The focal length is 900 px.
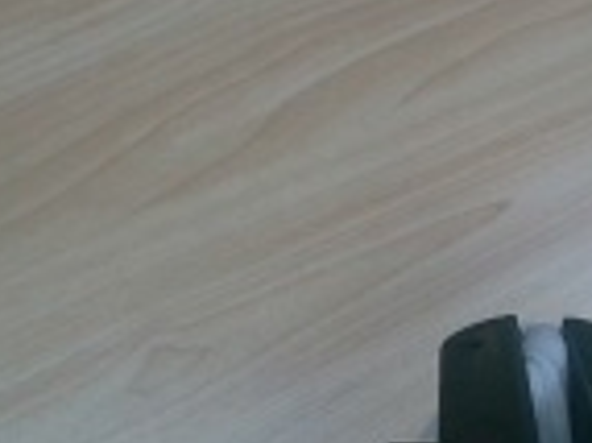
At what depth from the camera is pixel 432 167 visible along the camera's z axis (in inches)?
10.26

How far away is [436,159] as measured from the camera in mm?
262

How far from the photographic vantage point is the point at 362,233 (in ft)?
0.820

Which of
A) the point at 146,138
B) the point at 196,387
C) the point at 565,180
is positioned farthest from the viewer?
the point at 146,138

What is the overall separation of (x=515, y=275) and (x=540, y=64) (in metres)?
0.078

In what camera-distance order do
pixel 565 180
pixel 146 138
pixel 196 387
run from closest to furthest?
pixel 196 387
pixel 565 180
pixel 146 138

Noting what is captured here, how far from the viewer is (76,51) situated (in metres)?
0.299

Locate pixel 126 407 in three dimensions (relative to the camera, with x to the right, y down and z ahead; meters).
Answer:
(-0.041, 0.047, 0.228)

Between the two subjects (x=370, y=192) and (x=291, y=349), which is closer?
(x=291, y=349)

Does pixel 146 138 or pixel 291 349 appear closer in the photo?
pixel 291 349

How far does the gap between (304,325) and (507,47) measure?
0.115 meters

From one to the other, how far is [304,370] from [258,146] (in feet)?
0.243

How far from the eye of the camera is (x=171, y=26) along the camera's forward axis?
30.2cm

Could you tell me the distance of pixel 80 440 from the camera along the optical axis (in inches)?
8.85

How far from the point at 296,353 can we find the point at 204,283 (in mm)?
33

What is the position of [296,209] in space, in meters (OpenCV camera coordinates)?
(0.001, -0.003, 0.257)

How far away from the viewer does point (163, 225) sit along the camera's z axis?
0.259m

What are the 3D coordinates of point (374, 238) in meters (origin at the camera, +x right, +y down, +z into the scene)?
(0.022, 0.005, 0.249)

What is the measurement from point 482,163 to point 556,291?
47 millimetres

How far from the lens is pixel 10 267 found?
0.256 metres

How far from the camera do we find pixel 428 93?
277mm

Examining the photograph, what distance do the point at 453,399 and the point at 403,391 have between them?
0.448ft
